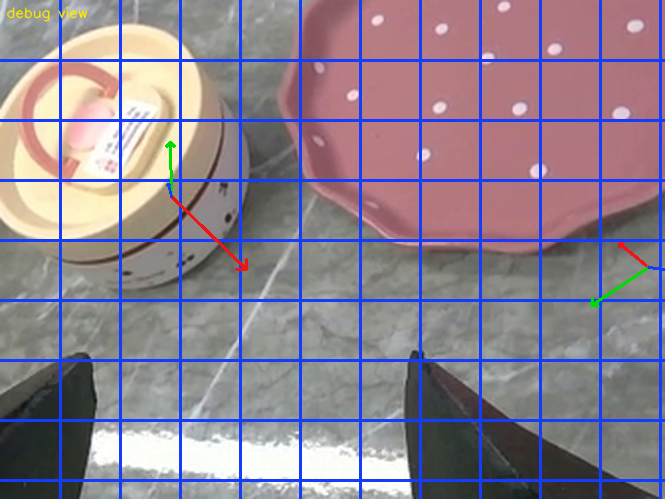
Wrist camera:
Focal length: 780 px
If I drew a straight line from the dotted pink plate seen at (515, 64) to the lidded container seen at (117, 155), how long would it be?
Approximately 18.2 cm
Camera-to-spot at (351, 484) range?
Approximately 31.5 cm
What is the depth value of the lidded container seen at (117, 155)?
Approximately 33.7 cm
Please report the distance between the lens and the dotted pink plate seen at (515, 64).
Approximately 36.1 cm
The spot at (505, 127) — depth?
Approximately 35.0 cm
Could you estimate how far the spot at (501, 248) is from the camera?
Approximately 31.3 cm
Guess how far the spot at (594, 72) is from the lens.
Approximately 34.7 cm
